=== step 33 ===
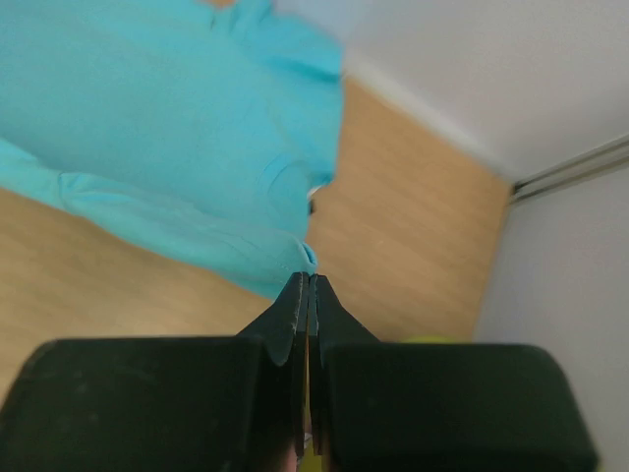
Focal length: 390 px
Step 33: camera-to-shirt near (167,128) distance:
0.465 meters.
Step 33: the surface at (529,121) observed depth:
0.549 meters.
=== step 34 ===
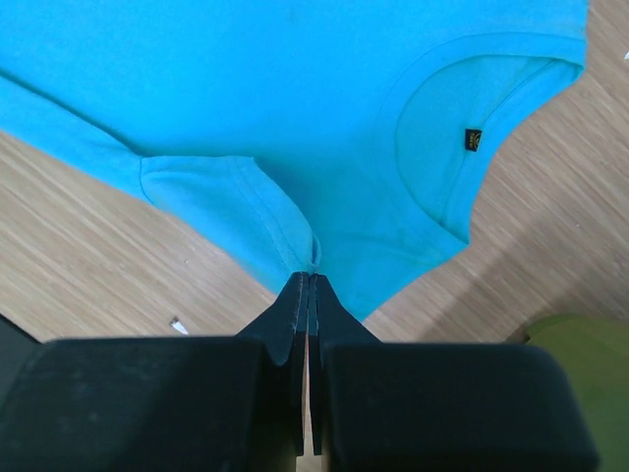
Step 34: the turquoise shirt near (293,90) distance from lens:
0.292 meters.
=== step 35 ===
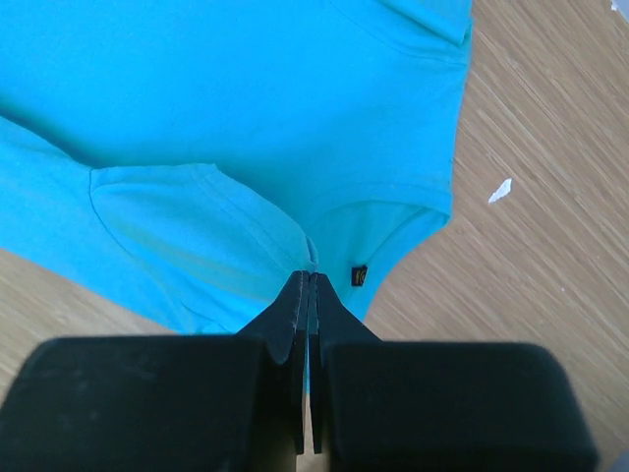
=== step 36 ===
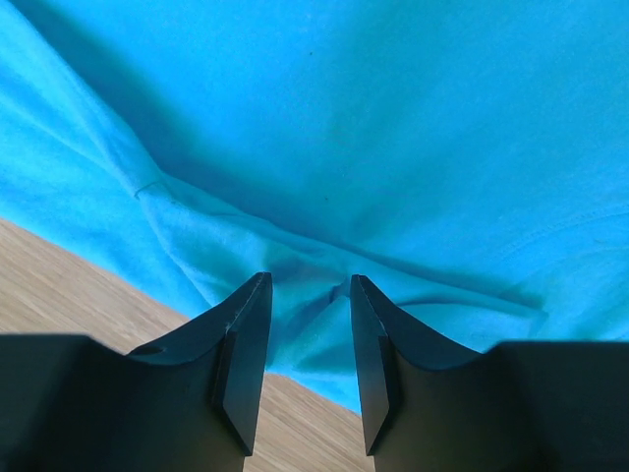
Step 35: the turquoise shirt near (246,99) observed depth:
0.300 meters.
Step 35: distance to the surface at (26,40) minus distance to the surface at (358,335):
0.186 meters.
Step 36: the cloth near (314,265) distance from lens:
0.160 meters.
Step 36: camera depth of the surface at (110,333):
0.212 meters.
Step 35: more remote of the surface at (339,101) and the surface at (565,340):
The surface at (565,340).
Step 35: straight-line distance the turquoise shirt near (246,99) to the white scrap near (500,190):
0.235 meters.
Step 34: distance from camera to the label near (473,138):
0.294 meters.
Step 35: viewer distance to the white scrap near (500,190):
0.345 meters.
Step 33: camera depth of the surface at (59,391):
0.032 meters.
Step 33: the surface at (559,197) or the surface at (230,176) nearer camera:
The surface at (230,176).
